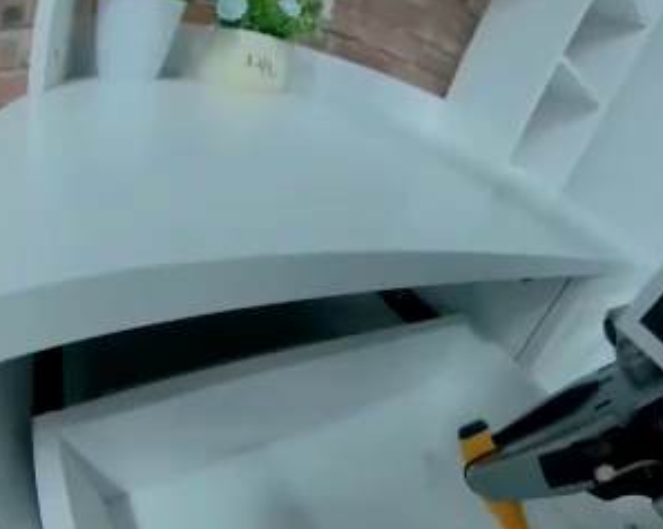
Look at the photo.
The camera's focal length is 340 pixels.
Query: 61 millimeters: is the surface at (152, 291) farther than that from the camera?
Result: Yes
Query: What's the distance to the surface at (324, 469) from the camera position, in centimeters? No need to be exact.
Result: That's 23 centimeters.
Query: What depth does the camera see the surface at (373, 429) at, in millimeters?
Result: 270 millimeters from the camera.
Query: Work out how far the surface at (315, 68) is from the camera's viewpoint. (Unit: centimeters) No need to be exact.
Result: The depth is 62 centimeters.
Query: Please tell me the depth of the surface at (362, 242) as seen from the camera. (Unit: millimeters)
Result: Roughly 109 millimeters.
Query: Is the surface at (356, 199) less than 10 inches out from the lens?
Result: Yes
